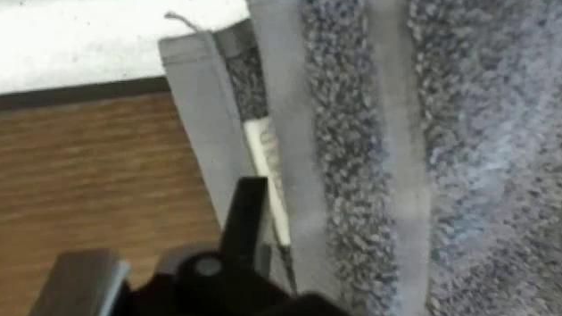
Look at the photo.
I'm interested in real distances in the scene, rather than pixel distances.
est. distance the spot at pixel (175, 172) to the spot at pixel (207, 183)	0.4 inches.
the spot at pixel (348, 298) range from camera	7.2 inches.
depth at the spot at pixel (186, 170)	7.3 inches.
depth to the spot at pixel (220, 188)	7.2 inches.
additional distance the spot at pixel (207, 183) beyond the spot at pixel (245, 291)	2.9 inches.
